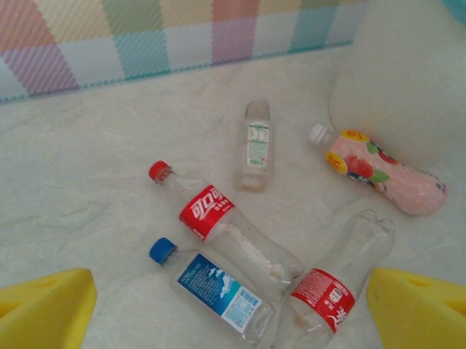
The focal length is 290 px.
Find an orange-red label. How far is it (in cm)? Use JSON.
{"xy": [319, 290], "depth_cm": 32.0}
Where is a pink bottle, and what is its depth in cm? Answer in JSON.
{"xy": [353, 155], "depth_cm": 41.5}
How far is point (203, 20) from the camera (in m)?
0.506
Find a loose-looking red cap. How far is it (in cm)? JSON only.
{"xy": [161, 165], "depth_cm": 40.2}
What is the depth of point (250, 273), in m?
0.342
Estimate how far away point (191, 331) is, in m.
0.344
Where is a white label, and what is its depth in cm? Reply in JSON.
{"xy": [258, 130], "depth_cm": 42.4}
